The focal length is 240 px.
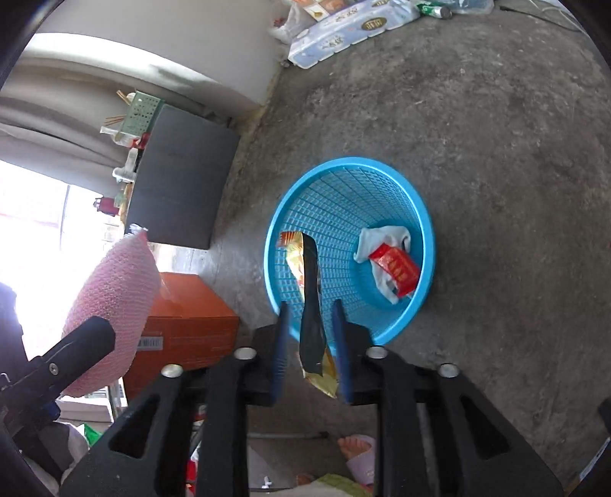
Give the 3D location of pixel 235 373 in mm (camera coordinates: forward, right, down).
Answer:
(67, -26, 41)

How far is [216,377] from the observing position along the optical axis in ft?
0.212

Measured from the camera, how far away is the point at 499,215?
319mm

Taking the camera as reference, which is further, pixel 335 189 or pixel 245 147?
pixel 245 147

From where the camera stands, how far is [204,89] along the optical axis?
745 mm

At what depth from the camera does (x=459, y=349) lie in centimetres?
33.7

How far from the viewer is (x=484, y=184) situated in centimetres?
34.0

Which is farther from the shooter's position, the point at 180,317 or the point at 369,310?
the point at 180,317

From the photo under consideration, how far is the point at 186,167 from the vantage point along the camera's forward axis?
80.4cm

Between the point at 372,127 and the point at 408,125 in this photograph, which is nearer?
the point at 408,125

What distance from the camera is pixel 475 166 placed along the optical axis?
13.87 inches

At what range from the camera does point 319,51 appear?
623 mm

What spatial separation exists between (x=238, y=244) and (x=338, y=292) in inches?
19.63

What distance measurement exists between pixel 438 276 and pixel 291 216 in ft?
0.943

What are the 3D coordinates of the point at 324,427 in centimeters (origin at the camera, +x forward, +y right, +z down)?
(48.5, 3.2, 46.2)

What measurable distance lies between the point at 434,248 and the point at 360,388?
189 millimetres

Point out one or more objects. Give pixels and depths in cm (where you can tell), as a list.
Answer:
- basket [382,168]: 25.4 cm
- snack wrapper [311,337]
- pink pack [115,298]
- red packet [395,268]: 39.3 cm

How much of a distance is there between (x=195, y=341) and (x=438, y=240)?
2.394 feet
